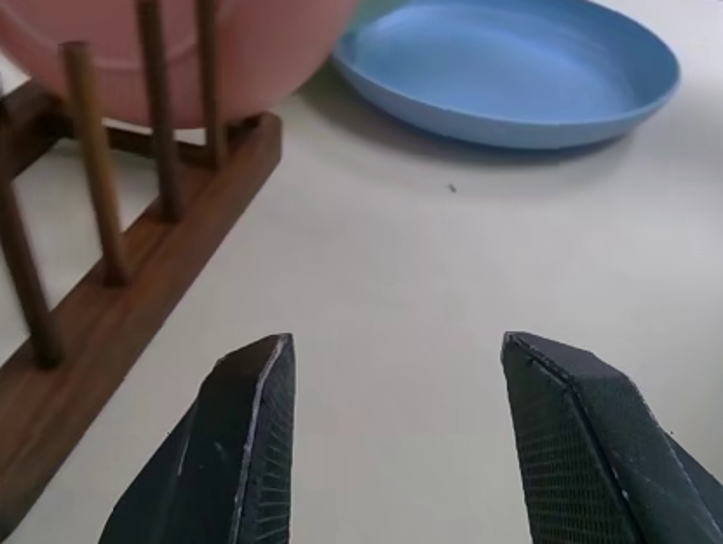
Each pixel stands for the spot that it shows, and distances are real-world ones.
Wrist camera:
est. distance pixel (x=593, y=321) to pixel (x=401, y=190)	10.6 cm
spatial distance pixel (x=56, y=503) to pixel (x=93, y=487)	1.0 cm
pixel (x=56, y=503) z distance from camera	18.7 cm
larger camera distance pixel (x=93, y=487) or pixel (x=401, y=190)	Pixel (x=401, y=190)
